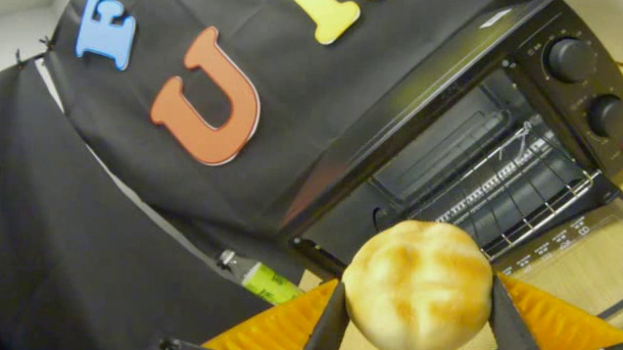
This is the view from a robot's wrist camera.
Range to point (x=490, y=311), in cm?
11.1 cm.
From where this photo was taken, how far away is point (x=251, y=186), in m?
0.697 m.
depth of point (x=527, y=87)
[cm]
17.1 cm.
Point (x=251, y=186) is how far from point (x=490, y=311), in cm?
61.8 cm.
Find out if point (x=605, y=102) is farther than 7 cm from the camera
Yes.
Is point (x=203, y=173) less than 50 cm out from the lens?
No.
